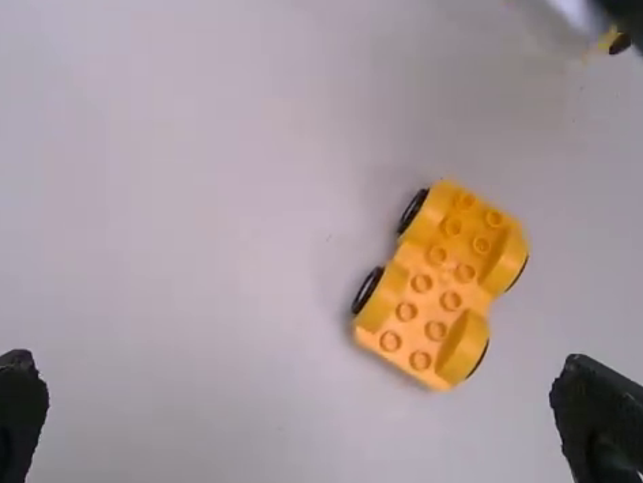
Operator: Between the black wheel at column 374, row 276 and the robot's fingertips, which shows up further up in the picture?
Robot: the black wheel at column 374, row 276
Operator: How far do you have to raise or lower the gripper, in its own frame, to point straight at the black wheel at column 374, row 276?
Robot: 79 mm down
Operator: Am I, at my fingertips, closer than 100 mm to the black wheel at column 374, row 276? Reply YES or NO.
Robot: NO
